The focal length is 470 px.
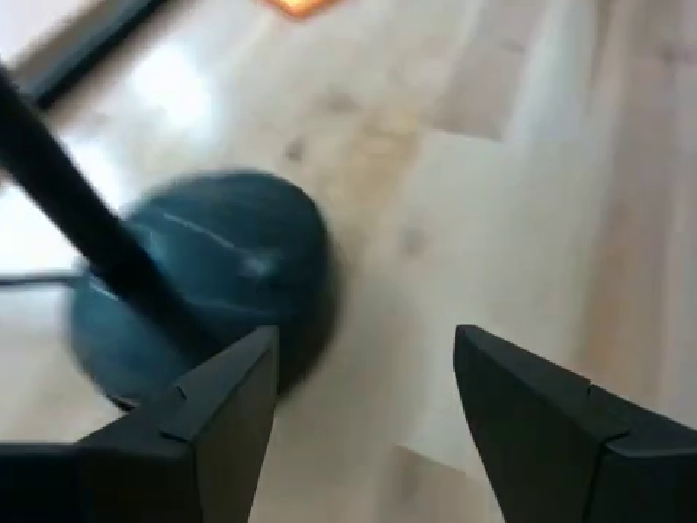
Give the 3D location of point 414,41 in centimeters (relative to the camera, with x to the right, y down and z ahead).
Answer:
(4.7, -15.8, 34.0)

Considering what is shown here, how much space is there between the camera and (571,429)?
2.56 inches

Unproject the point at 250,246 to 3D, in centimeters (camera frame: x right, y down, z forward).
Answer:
(-4.2, -0.7, 20.1)

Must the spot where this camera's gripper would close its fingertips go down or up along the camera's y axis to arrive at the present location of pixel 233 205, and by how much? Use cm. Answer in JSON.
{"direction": "up", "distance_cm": 4.6}

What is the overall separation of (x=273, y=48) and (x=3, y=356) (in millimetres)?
272

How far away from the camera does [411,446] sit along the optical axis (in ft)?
0.593

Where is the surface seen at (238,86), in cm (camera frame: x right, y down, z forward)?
(-7.8, -12.5, 33.2)

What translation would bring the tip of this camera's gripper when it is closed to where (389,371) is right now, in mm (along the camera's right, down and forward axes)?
(12, 26, 90)

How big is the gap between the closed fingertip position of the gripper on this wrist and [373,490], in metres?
0.090

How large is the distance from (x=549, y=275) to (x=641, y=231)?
0.052 meters

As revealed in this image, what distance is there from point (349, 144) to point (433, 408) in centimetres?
16.4

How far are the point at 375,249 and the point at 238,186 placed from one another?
0.241 ft

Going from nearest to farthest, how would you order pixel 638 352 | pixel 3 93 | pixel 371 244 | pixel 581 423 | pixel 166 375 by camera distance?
pixel 581 423, pixel 3 93, pixel 166 375, pixel 638 352, pixel 371 244

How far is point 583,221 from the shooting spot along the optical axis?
0.233 meters

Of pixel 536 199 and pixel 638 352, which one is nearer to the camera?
pixel 638 352

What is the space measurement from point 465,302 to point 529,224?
0.057m

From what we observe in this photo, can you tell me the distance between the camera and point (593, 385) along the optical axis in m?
0.076

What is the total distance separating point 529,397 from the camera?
7.5cm

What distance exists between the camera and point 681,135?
0.852 ft

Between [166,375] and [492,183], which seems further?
[492,183]

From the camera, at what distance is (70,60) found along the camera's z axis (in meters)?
0.357

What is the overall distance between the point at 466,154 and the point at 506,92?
61 millimetres

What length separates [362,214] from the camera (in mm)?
251

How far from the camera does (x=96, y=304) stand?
19.0cm

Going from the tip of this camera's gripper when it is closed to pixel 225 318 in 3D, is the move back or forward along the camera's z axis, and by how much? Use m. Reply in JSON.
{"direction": "forward", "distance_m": 0.075}

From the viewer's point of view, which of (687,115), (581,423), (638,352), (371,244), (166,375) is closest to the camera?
(581,423)

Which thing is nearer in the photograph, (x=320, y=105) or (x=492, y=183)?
(x=492, y=183)
